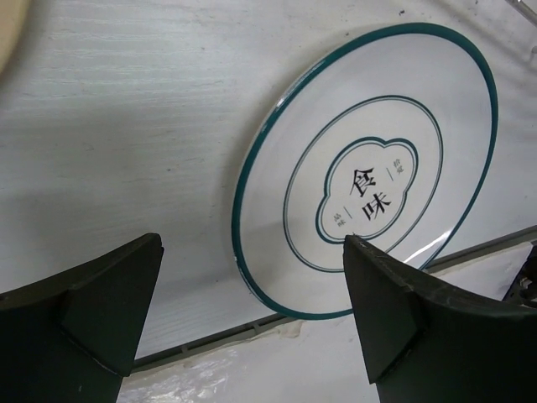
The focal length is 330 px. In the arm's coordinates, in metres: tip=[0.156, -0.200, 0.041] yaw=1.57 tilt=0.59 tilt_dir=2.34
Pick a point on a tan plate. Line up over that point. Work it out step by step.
Tan plate: at (13, 28)
Going straight down, the gripper lands at: (240, 229)
Gap right in the picture: about -0.068 m
Gap up in the picture: about 0.086 m
Picture right, in the arm's axes = (cos(yaw), sin(yaw)) = (cos(1.57), sin(1.57)) = (0.001, 1.000)
Picture up, in the arm's axes = (-sin(yaw), cos(yaw)) = (-1.000, 0.001)
Move = gap right * picture right + gap up * picture up = -0.068 * (0.001, 1.000) + 0.086 * (-1.000, 0.001) = (-0.086, -0.068) m
New position = tip + move = (0.156, -0.200) + (-0.086, -0.068) = (0.070, -0.268) m
Distance to move = sqrt((-0.086)^2 + (-0.068)^2) = 0.110 m
Already lined up (within 0.02 m)? 0.110 >= 0.02, so no
